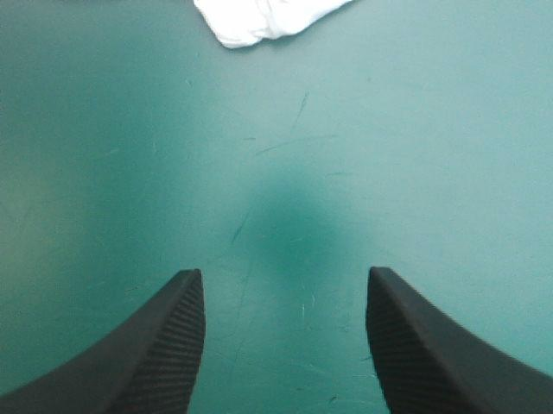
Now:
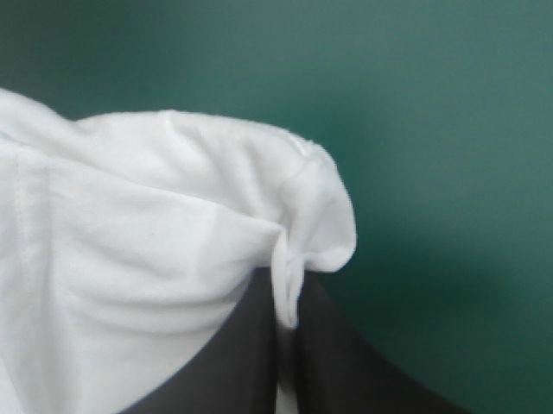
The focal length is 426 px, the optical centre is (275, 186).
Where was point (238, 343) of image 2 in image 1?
on the gripper
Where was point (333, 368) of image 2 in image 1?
on the gripper
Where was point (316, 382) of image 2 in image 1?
on the gripper
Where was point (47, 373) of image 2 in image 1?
out of view
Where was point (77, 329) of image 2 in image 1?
out of view
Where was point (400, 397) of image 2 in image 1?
on the gripper
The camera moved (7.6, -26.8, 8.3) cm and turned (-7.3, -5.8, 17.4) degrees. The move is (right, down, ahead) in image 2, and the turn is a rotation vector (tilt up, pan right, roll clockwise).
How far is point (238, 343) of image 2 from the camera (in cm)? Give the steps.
In image 1: it moves with the camera, so can't triangulate
Depth ≈ 8.1 cm
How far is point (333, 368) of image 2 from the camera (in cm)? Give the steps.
In image 1: it moves with the camera, so can't triangulate
Depth ≈ 7.1 cm
